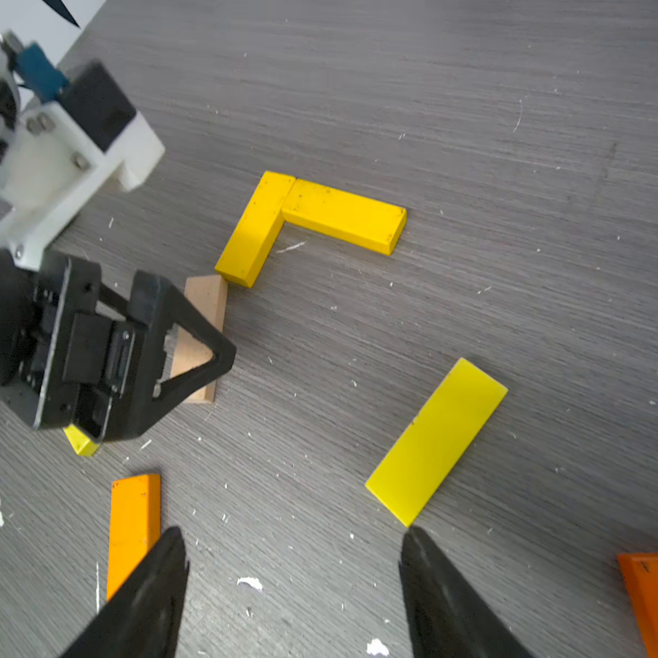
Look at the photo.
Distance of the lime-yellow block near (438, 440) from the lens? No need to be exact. 8 in
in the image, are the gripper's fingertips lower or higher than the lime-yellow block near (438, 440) Lower
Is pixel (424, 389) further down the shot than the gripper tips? No
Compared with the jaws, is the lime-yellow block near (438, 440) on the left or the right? Right
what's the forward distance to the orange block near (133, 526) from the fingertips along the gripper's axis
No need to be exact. 4 in
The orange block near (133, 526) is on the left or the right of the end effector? Left
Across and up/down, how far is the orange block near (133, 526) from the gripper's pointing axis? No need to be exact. 4 in to the left, 5 in down
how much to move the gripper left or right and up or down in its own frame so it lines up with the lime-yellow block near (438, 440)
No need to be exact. 3 in to the right, 2 in down
